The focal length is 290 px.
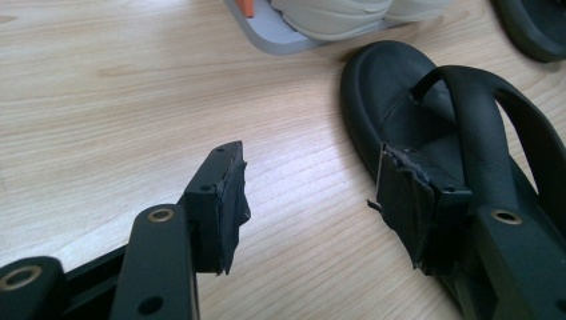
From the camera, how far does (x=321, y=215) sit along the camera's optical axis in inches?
7.12

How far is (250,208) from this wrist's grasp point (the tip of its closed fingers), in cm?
7.1

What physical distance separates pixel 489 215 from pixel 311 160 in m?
0.132

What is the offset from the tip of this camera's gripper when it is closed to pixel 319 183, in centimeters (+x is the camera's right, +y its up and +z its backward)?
(1.4, -1.3, -7.9)

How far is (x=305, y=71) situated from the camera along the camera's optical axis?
22.9 cm

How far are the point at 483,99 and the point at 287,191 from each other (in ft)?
0.438

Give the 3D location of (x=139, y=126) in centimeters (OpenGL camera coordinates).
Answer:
(-8.6, 2.0, -17.3)

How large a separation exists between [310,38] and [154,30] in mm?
116

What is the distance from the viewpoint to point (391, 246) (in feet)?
0.609

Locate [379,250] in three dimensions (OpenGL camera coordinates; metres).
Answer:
(0.061, -0.057, -0.182)

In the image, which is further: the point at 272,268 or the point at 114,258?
the point at 272,268

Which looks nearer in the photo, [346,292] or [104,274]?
[104,274]

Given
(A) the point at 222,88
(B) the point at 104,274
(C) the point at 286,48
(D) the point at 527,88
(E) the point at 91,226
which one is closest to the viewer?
(B) the point at 104,274

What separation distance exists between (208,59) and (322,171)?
0.373 feet

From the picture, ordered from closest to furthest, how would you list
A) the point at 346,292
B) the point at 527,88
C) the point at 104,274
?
1. the point at 104,274
2. the point at 346,292
3. the point at 527,88

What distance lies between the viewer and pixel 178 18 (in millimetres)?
216

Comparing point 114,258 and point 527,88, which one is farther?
point 527,88

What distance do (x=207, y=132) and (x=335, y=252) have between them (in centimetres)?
10.8

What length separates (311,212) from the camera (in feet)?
0.591

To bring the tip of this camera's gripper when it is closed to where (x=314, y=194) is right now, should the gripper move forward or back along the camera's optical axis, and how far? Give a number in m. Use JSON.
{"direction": "forward", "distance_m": 0.074}

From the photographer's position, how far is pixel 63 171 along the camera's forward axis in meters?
0.151

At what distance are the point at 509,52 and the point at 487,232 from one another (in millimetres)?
369

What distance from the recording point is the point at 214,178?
82 mm

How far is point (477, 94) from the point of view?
0.586ft

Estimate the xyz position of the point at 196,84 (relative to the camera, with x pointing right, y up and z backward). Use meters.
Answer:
(-0.058, 0.051, -0.196)

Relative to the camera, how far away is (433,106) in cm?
22.7

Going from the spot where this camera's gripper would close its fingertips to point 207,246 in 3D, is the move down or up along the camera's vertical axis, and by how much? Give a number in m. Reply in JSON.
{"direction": "down", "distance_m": 0.021}
